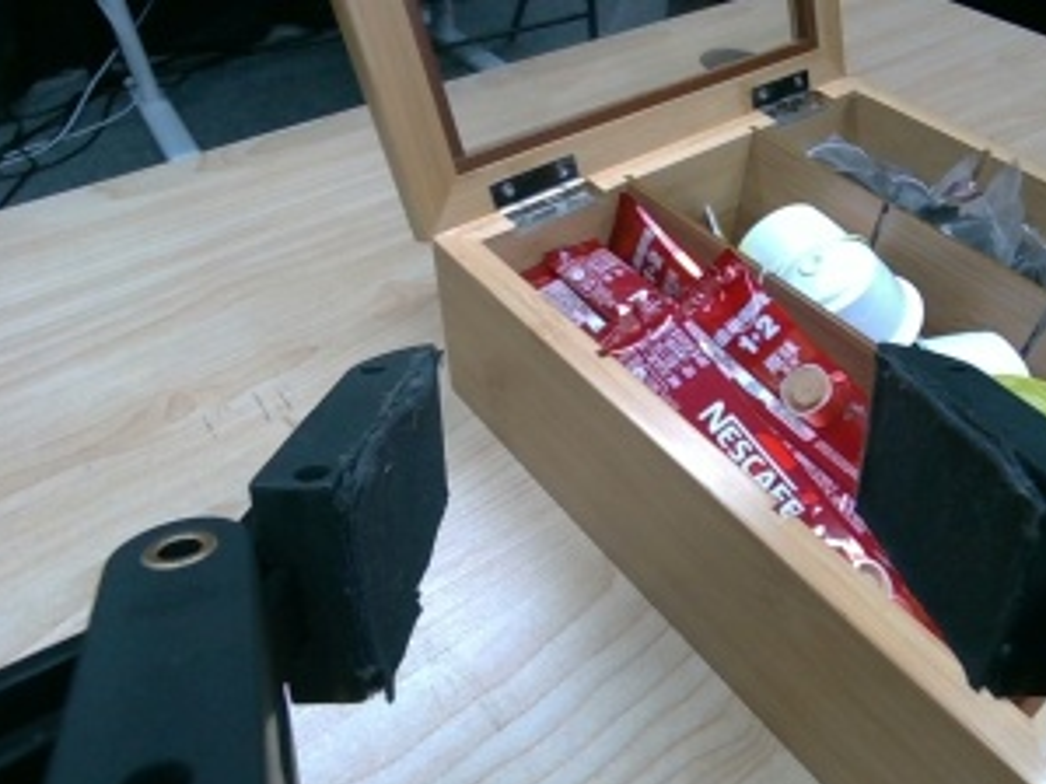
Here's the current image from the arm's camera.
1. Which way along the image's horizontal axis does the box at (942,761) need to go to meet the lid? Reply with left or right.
left
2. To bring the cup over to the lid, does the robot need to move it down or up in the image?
up
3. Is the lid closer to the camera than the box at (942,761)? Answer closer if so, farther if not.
farther
